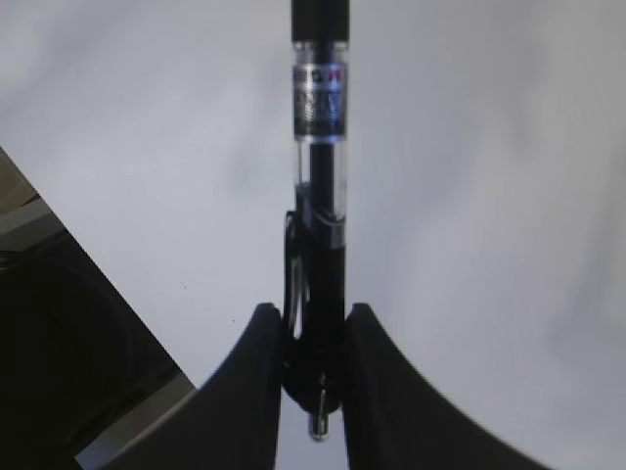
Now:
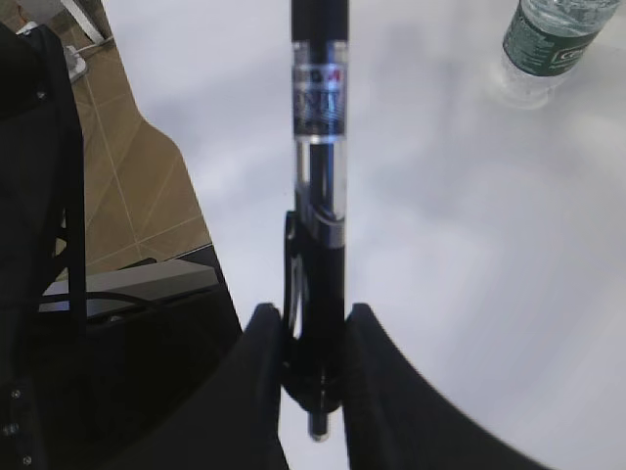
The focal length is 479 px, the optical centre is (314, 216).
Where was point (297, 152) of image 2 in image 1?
moved
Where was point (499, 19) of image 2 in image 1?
out of view
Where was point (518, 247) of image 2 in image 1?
[370, 69]
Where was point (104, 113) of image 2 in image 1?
out of view
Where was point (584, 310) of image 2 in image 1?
[453, 122]
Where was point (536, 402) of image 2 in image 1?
[420, 236]
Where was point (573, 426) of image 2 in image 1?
[462, 248]
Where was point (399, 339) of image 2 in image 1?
[264, 213]
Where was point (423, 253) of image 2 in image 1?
[265, 107]
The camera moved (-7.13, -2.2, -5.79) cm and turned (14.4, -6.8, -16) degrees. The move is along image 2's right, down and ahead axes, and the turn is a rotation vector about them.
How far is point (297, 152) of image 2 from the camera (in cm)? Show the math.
Match in image 1: it moved, so can't triangulate
Estimated depth: about 9.8 cm
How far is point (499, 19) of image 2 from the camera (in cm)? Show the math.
Match in image 1: out of view, so can't triangulate
Estimated depth: about 41.7 cm
